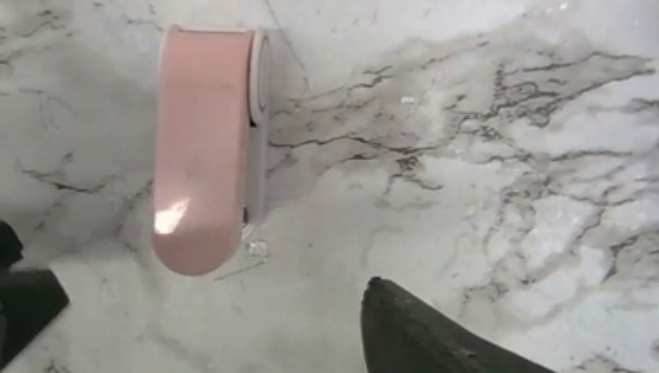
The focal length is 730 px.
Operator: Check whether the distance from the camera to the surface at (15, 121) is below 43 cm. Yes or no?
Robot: yes
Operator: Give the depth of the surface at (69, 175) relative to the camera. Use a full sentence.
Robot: The distance between the lens and the surface at (69, 175) is 22.3 cm.
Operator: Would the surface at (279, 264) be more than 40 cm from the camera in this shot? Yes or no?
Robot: no
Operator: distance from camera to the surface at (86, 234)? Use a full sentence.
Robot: Relative to the camera, the surface at (86, 234) sits at a depth of 22.7 cm.
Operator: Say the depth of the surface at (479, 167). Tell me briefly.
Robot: The surface at (479, 167) sits 21.7 cm from the camera.
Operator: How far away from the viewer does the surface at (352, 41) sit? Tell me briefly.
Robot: The camera depth at the surface at (352, 41) is 21.1 cm.
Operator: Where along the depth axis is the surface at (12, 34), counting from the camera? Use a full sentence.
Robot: The picture puts the surface at (12, 34) at a depth of 21.4 cm.
